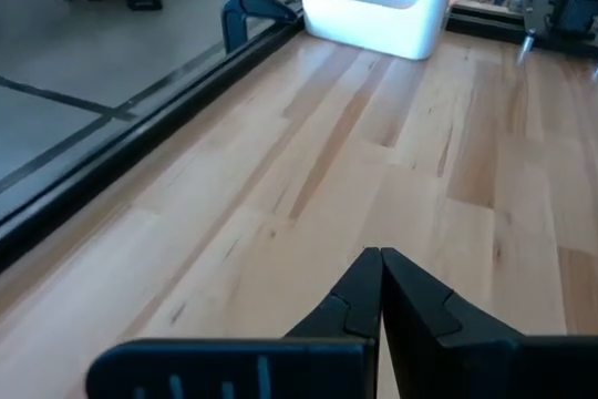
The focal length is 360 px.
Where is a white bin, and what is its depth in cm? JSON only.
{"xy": [392, 27], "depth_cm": 42.8}
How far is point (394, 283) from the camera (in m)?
0.08
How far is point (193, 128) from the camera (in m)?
0.33
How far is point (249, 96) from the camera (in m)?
0.37
